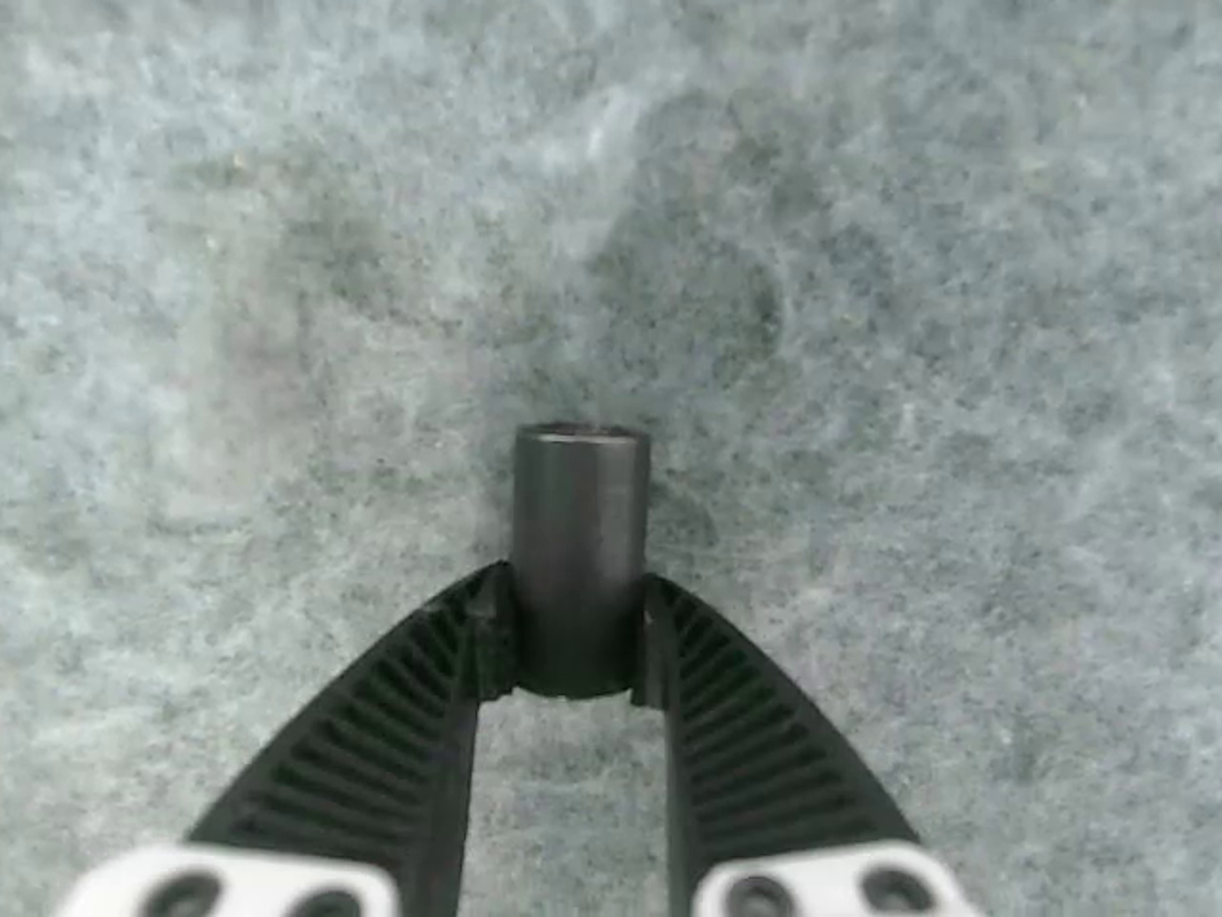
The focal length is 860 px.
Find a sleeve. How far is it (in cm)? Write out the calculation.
Pixel: (577, 493)
Endpoints: (570, 696), (583, 425)
Span in the image = sqrt((583 - 570)^2 + (696 - 425)^2) = 271 px
True span ≈ 3.7 cm
Depth = focal length * true span / span in the image = 860 * 3.7 / 271 = 11.7 cm
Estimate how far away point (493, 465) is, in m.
0.128
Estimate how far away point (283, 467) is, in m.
0.129
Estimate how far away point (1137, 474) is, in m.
0.127
